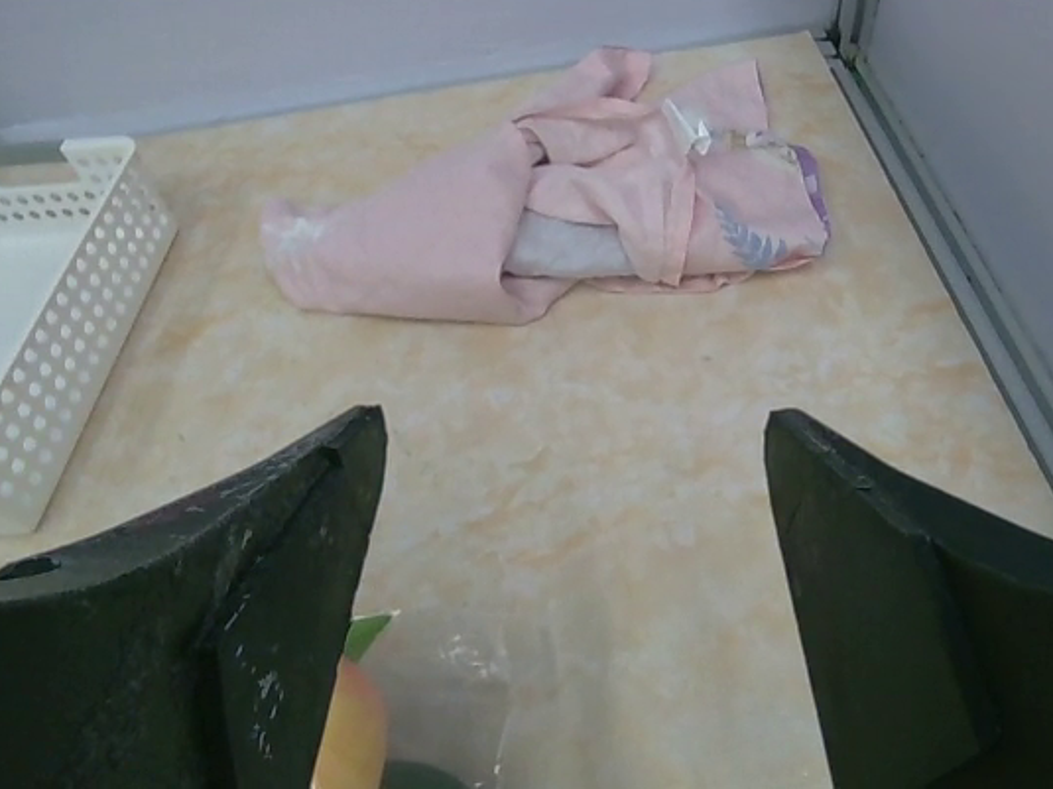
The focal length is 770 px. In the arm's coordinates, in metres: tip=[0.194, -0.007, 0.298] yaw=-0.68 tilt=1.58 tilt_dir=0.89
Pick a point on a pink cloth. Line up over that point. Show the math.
Pink cloth: at (585, 154)
Where the gripper would land: (650, 751)
Gap right in the picture ~ -0.027 m
Gap up in the picture ~ 0.385 m
Picture right, in the arm's axes = (cos(yaw), sin(yaw)) = (cos(-0.68), sin(-0.68)) = (0.778, -0.629)
Picture up, in the arm's axes = (-sin(yaw), cos(yaw)) = (0.629, 0.778)
Move = gap right * picture right + gap up * picture up = -0.027 * (0.778, -0.629) + 0.385 * (0.629, 0.778) = (0.221, 0.317) m
Goal = tip + move = (0.194, -0.007) + (0.221, 0.317) = (0.415, 0.310) m
Distance to move = sqrt(0.221**2 + 0.317**2) = 0.386 m
Lined up before moving (within 0.02 m)? 0.386 >= 0.02, so no
